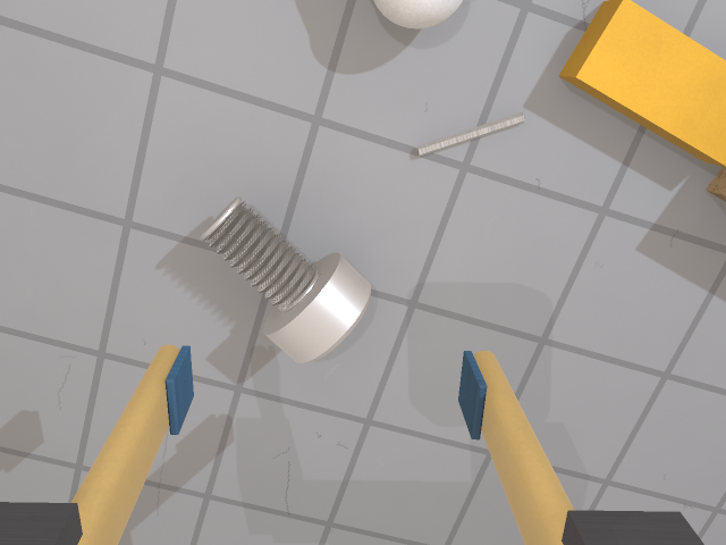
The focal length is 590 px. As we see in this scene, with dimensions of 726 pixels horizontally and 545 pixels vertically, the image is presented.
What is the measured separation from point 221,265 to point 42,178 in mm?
69

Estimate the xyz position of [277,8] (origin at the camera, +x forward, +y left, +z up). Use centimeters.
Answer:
(19.1, 2.8, 8.6)

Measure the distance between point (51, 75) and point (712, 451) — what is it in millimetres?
300

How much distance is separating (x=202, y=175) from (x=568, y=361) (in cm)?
16.0

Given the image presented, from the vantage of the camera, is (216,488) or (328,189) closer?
(328,189)

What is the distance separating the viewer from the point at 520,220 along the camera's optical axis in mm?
221

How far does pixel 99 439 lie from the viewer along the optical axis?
0.240m

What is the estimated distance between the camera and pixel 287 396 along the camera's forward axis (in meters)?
0.239

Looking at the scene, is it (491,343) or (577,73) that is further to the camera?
(491,343)

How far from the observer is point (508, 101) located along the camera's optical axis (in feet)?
0.675

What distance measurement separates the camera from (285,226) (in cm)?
21.5

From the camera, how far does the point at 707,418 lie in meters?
0.255

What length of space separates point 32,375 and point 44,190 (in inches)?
2.99

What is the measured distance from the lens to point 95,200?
0.207 metres

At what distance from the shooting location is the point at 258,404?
0.239m

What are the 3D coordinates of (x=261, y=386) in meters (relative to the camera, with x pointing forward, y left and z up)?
(0.236, 0.041, -0.046)
